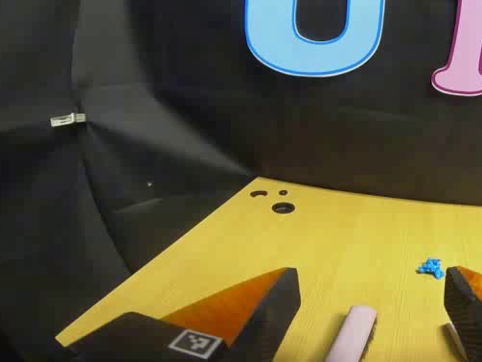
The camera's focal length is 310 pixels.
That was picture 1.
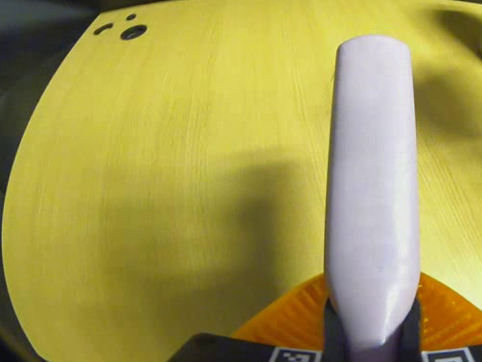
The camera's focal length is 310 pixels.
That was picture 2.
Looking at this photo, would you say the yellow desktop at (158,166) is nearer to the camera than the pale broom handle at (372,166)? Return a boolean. false
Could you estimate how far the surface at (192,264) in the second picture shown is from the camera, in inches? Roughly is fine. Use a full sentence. From the lens, the surface at (192,264) in the second picture shown is about 11 inches away.
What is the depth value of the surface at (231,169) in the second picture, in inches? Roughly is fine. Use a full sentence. Along the camera's viewing axis, the surface at (231,169) in the second picture is 12 inches out.
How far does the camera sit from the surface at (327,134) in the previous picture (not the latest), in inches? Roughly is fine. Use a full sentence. In camera coordinates, the surface at (327,134) in the previous picture (not the latest) has a depth of 25 inches.
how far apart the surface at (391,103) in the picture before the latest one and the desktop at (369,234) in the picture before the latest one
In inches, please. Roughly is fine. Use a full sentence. The actual distance between the surface at (391,103) in the picture before the latest one and the desktop at (369,234) in the picture before the latest one is close to 12 inches.
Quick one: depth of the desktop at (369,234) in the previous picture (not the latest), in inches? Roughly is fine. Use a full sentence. Seen from the camera, the desktop at (369,234) in the previous picture (not the latest) lies at a depth of 22 inches.
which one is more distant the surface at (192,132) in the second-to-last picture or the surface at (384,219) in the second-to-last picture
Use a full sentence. Between the surface at (192,132) in the second-to-last picture and the surface at (384,219) in the second-to-last picture, the more distant from the lens is the surface at (192,132) in the second-to-last picture.
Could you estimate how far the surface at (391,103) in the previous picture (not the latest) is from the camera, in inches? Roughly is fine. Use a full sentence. The surface at (391,103) in the previous picture (not the latest) appears at a camera distance of 21 inches.
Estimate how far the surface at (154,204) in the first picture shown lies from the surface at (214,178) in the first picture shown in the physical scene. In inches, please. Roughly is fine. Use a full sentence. The surface at (154,204) in the first picture shown lies at a distance from the surface at (214,178) in the first picture shown of about 7 inches.
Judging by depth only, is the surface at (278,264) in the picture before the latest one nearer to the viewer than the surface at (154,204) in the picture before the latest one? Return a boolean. true
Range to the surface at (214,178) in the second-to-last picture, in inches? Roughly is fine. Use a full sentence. The surface at (214,178) in the second-to-last picture has a depth from the camera of 33 inches.
